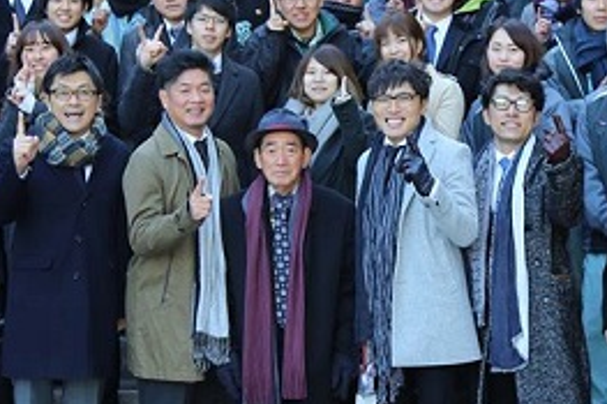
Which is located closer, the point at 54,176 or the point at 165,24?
the point at 54,176

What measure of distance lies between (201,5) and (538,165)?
1.74 meters

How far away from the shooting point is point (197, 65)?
19.3 ft

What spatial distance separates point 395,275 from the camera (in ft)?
18.9

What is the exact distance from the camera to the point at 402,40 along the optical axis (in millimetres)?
6341

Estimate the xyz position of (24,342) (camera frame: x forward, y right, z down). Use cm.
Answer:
(580, -114, 57)

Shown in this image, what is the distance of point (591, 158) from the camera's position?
6193 millimetres

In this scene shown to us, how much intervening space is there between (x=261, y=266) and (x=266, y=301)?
14 cm

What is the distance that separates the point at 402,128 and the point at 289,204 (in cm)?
57

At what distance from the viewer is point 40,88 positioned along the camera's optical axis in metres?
5.95

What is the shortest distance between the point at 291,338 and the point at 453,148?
39.9 inches

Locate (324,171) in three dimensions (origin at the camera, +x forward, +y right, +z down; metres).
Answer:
(6.24, 0.09, -0.13)

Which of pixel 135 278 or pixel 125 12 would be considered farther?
pixel 125 12

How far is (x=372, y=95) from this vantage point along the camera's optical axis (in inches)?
227

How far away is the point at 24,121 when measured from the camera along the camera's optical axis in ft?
19.1

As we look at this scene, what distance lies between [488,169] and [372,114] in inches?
21.8

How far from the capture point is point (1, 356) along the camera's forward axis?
5.93 metres

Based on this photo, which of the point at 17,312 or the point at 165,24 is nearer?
the point at 17,312

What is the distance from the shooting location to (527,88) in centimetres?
574

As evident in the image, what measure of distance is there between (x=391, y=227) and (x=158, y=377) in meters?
1.14

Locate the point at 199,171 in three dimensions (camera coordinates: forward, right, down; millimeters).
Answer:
(5919, -436, -127)
